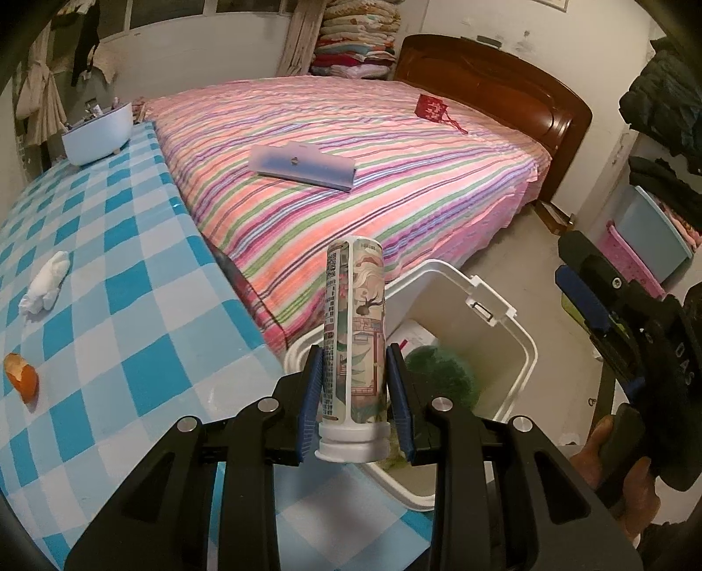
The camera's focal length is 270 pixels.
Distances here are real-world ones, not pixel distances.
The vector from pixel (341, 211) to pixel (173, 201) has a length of 24.2 centimeters.
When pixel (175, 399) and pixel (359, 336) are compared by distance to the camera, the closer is pixel (359, 336).
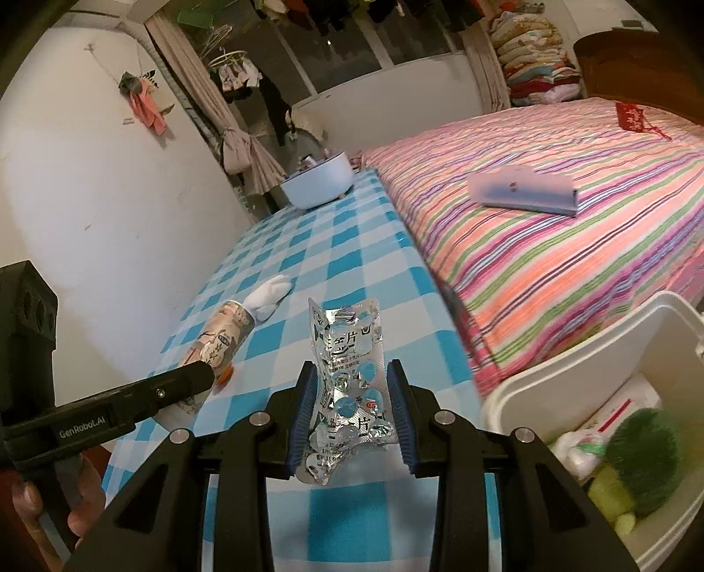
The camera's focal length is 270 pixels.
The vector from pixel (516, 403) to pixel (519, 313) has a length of 9.6 centimeters.
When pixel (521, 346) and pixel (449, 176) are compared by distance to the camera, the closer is pixel (521, 346).
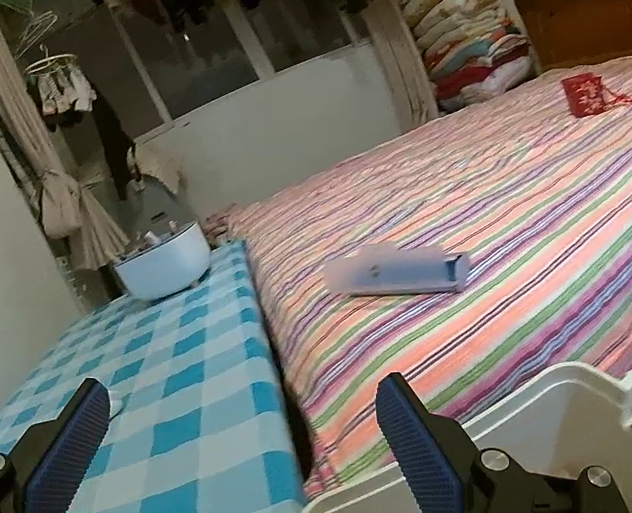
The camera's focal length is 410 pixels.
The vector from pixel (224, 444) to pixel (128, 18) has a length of 296.0 centimeters.
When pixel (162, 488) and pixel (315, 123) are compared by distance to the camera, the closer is pixel (162, 488).
